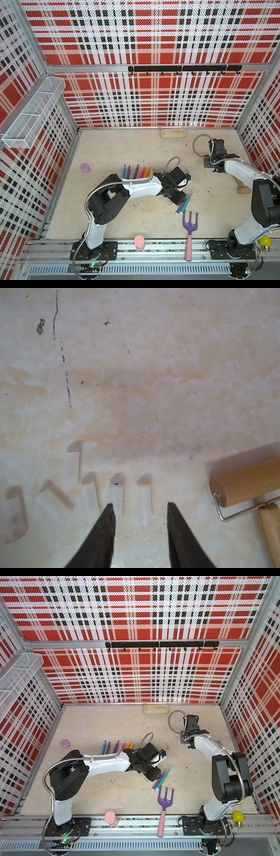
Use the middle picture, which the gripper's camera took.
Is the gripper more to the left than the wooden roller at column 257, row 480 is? Yes
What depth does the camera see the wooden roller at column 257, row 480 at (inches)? 7 inches
